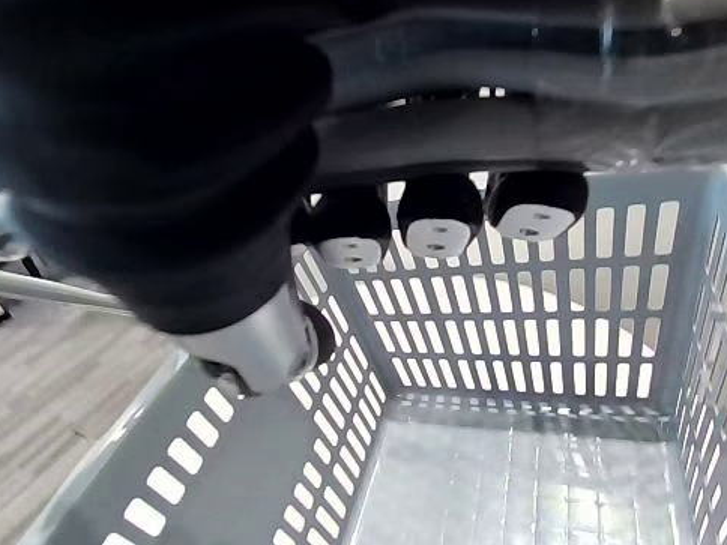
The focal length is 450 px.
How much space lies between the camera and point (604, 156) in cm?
7.6

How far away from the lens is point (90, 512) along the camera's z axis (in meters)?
0.16

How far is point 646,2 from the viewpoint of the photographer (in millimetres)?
62

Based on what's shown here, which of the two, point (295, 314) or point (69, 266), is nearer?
point (69, 266)

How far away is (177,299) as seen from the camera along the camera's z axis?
0.07m

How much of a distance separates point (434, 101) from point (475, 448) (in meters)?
0.31

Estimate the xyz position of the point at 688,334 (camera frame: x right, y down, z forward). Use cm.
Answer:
(18.6, 3.5, 26.0)

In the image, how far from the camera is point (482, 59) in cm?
6.7

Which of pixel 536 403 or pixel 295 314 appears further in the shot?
pixel 536 403

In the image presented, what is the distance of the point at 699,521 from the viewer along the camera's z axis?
0.25m

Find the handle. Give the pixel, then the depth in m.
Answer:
(615, 33), 0.062 m

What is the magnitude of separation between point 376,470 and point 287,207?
31.1 cm

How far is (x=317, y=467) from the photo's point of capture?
0.29 metres

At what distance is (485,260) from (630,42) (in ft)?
0.79

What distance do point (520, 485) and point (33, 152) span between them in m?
0.34

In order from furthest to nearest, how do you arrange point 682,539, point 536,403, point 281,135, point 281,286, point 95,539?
1. point 536,403
2. point 682,539
3. point 95,539
4. point 281,286
5. point 281,135

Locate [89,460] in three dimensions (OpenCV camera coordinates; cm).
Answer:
(-10.1, 6.9, 16.9)

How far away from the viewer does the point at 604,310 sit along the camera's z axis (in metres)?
0.29
